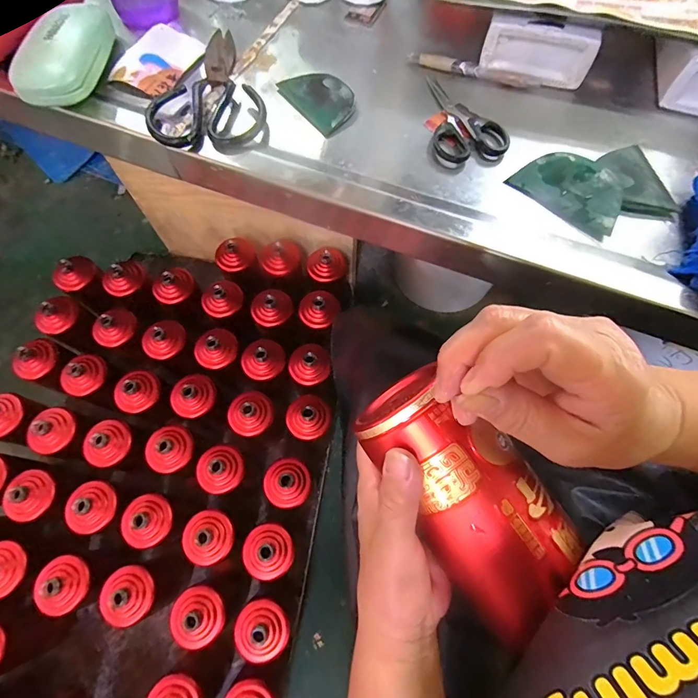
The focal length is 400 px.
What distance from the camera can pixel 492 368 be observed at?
0.527ft

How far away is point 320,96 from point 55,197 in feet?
3.94

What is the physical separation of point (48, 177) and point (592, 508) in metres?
1.58

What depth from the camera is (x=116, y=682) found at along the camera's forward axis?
0.69 metres

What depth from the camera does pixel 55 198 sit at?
1.20 m

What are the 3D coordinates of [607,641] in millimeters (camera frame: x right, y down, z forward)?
(114, 129, 174)

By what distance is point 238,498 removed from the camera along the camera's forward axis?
0.81 m

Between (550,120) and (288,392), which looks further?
(288,392)

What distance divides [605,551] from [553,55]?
44.7 cm

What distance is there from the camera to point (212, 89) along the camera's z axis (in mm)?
400

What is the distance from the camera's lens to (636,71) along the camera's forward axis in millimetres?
440

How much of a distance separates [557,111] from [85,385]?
0.83 metres

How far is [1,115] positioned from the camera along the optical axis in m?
0.42

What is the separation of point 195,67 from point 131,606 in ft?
2.35

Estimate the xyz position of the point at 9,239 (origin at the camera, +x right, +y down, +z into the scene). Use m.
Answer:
(-0.992, -0.320, 1.154)

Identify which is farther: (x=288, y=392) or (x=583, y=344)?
(x=288, y=392)

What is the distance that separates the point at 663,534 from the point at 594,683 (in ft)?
0.28

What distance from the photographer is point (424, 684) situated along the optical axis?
0.750ft

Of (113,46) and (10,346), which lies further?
(10,346)

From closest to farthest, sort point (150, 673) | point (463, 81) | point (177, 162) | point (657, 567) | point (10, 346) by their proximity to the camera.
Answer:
point (657, 567)
point (177, 162)
point (463, 81)
point (150, 673)
point (10, 346)

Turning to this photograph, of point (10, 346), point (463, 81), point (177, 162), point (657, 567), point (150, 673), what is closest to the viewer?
point (657, 567)

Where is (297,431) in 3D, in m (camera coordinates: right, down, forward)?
(-0.091, 0.146, 0.702)

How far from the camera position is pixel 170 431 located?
2.242 ft
